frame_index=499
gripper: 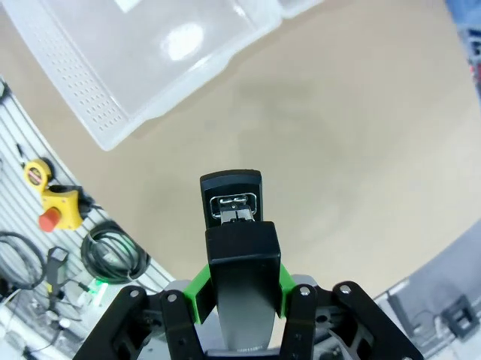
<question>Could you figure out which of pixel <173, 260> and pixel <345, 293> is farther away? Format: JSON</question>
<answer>{"result": "pixel <173, 260>"}</answer>
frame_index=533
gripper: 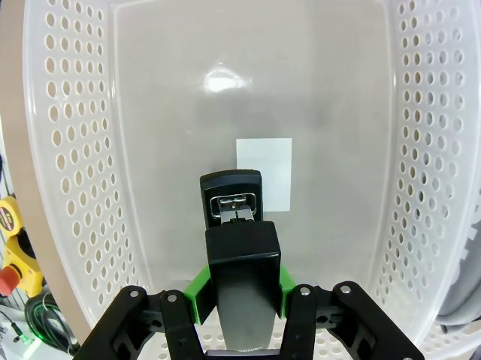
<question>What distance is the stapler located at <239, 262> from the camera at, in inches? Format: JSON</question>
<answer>{"result_in": 3.7}</answer>
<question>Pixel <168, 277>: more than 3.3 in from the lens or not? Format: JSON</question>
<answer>{"result": true}</answer>
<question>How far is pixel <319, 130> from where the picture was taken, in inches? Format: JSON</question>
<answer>{"result_in": 6.6}</answer>
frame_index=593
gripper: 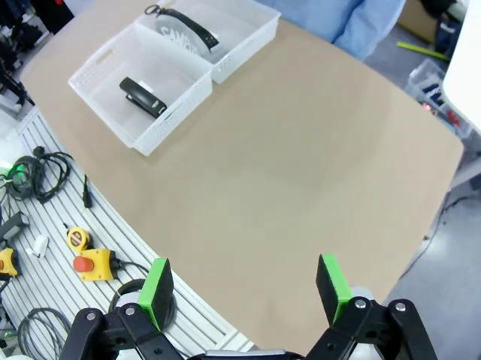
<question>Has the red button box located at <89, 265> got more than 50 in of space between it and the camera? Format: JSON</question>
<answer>{"result": false}</answer>
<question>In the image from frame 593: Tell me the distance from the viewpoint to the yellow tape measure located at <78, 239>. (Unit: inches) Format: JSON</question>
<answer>{"result_in": 23.0}</answer>
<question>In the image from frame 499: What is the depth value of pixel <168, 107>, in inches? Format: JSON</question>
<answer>{"result_in": 9.6}</answer>
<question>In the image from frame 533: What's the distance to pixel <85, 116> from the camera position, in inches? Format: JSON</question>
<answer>{"result_in": 5.2}</answer>
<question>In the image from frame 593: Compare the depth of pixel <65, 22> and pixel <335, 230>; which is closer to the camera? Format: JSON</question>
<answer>{"result": "pixel <335, 230>"}</answer>
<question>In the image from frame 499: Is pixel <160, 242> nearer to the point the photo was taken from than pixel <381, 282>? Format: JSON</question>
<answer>{"result": true}</answer>
